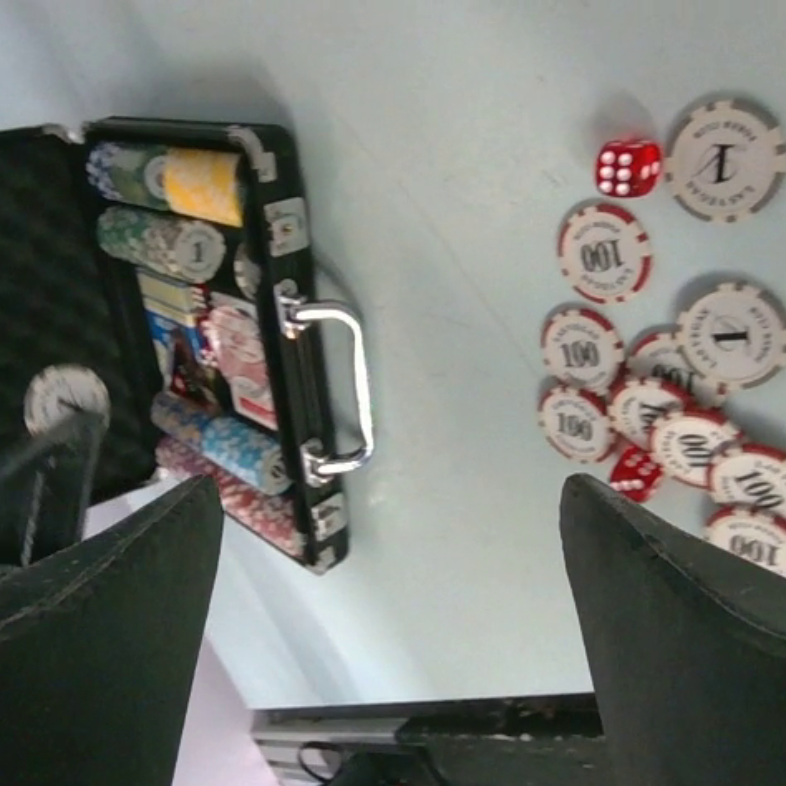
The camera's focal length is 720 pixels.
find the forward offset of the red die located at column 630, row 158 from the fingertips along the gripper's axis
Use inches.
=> 5.4 in
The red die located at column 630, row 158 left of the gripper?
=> Nope
